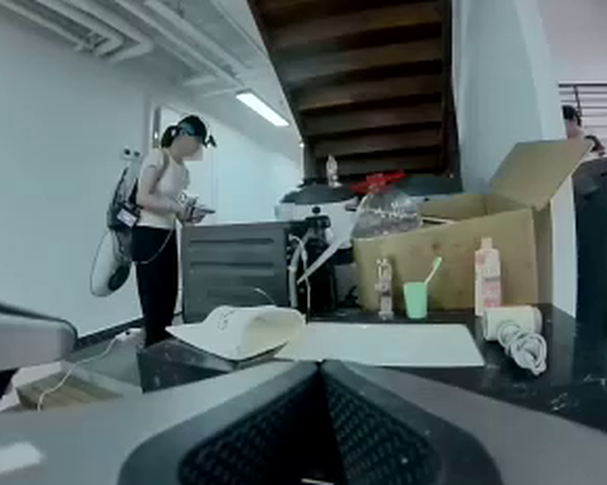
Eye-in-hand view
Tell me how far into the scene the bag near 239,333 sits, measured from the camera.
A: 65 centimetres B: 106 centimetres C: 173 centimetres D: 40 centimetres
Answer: A
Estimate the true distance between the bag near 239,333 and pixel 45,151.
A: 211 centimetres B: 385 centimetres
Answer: A
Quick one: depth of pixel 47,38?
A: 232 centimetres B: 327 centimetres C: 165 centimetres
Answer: C
